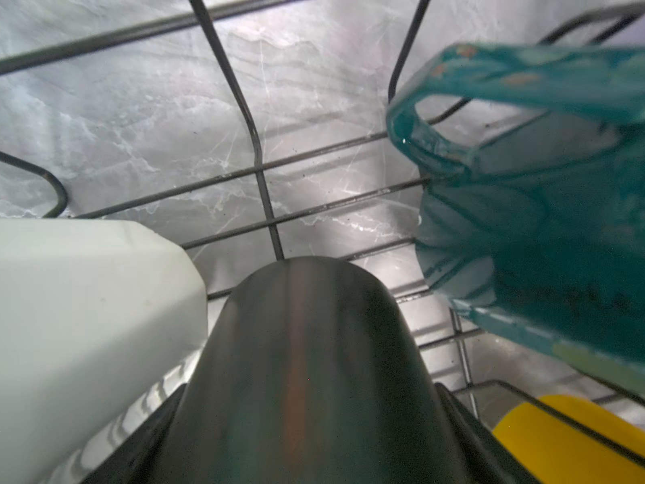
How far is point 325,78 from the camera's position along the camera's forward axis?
155mm

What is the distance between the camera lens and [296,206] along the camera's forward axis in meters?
0.155

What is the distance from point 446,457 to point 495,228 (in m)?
0.061

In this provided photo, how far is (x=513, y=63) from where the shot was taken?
0.065m

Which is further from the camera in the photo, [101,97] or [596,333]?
[101,97]

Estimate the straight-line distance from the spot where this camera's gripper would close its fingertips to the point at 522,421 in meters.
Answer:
0.109

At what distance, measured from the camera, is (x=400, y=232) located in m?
0.159

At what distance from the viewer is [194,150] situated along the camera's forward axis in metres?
0.150

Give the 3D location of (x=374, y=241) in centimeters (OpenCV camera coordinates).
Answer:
(3.0, 0.0, 15.8)

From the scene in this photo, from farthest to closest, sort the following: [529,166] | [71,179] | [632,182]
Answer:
[71,179] > [529,166] > [632,182]

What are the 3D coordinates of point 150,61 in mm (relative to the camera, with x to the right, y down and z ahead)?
(-96, -94, 148)

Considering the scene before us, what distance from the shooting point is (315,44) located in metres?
0.154

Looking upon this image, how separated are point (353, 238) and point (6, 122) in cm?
20.1

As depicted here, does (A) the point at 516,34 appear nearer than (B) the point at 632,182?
No

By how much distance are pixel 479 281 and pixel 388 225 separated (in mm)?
69

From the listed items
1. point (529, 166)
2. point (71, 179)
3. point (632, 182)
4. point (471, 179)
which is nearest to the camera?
point (632, 182)

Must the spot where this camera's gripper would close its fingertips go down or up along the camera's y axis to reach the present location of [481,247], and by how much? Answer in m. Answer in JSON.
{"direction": "up", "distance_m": 0.050}

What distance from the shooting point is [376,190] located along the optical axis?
0.518 ft

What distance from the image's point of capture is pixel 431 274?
12.4 cm

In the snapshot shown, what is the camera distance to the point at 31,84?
144 mm

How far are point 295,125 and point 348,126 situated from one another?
31 millimetres

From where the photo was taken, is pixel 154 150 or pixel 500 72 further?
pixel 154 150

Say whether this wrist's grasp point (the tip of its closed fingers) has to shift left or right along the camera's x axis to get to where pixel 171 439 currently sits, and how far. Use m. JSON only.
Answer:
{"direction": "left", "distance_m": 0.032}

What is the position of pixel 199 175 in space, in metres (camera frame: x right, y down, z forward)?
(-0.069, -0.035, 0.150)

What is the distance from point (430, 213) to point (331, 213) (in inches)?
2.15

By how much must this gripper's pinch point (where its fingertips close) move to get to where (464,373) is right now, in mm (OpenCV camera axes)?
(88, 21, 68)

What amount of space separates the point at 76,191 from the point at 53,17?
0.090m
